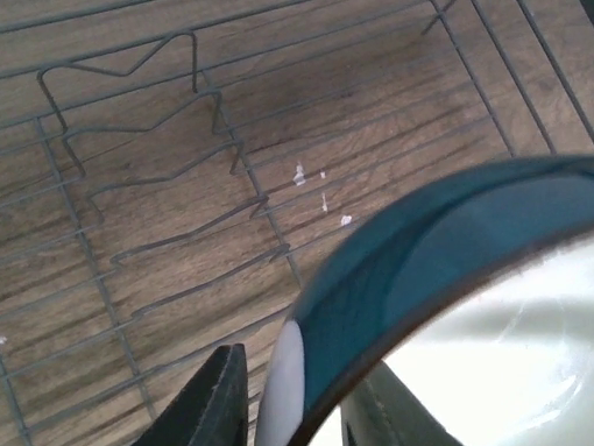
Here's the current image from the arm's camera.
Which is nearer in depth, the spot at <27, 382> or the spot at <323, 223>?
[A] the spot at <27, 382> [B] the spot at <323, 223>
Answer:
[A]
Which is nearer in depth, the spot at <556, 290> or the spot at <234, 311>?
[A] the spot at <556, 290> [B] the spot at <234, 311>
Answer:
[A]
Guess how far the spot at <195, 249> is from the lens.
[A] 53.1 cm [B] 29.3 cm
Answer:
[B]
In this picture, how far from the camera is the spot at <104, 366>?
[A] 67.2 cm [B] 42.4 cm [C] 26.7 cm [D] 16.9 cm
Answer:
[C]
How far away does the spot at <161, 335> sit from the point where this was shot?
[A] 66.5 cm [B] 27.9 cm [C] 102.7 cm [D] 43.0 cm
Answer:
[B]
